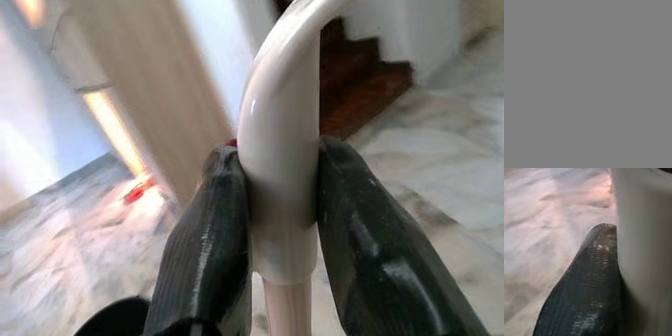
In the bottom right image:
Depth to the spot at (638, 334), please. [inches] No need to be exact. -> ~3 inches
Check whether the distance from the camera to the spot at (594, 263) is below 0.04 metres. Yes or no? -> no
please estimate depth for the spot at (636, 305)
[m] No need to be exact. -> ~0.07 metres
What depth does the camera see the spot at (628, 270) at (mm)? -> ~66 millimetres
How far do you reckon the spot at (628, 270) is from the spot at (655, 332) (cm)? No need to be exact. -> ~2 centimetres
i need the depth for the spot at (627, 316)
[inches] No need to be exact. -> ~3 inches
